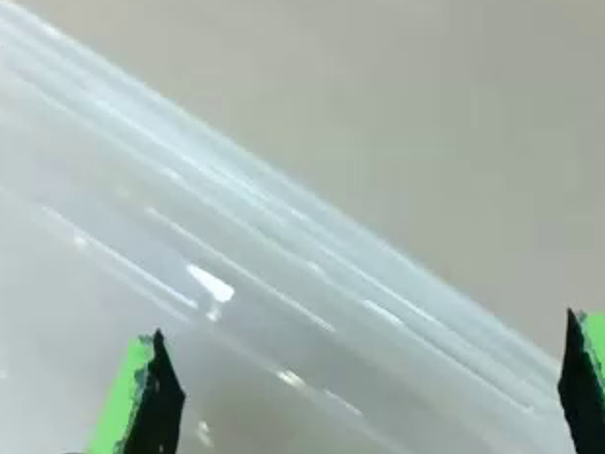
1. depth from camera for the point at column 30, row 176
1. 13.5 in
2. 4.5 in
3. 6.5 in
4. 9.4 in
4.
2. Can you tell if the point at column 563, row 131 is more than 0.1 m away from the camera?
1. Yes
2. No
1.
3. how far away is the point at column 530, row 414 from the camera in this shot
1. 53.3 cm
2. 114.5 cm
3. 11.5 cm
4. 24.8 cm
4.
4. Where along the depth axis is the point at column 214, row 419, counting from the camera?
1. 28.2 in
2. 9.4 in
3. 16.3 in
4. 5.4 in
2.
